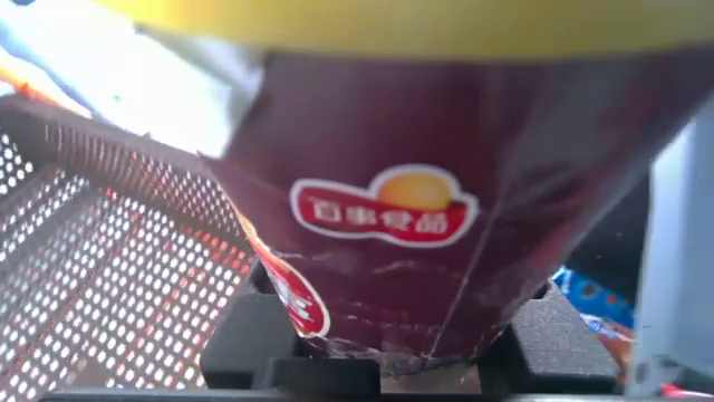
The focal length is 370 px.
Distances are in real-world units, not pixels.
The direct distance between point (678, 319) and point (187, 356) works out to 30.7 cm.
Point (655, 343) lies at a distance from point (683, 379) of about 1.5 cm.
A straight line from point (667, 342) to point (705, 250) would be 4.8 cm long.
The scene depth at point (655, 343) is 14.3 cm.
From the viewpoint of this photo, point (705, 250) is 15.4 cm away.
